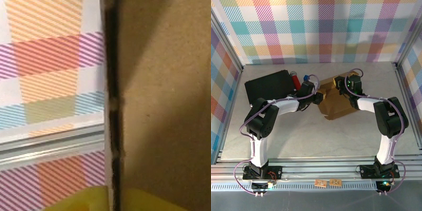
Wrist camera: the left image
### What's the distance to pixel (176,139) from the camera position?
141 millimeters

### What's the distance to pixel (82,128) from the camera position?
827 millimeters

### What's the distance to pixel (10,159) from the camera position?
807 millimeters

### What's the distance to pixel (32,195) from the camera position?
796 millimeters

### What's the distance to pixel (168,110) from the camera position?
130 millimeters

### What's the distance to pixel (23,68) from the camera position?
579 millimeters

